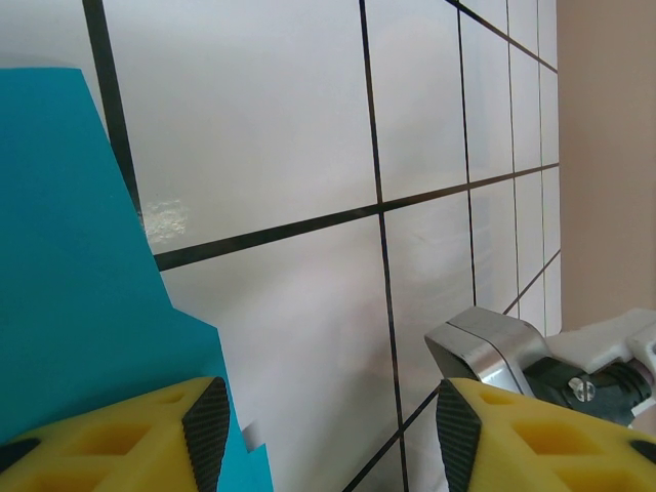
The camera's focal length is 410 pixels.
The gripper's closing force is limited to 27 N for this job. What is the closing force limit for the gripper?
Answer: The closing force limit is 27 N.
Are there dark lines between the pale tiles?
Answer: Yes, dark lines separate the pale tiles.
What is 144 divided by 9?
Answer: 16
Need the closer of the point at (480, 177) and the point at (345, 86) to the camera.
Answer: the point at (345, 86)
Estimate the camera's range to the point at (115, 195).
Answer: 8.3 centimeters
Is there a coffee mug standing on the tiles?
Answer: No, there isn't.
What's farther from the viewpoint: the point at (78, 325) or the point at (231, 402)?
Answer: the point at (231, 402)
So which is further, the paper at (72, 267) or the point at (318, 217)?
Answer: the point at (318, 217)
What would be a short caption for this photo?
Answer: Gripper over a tiled surface
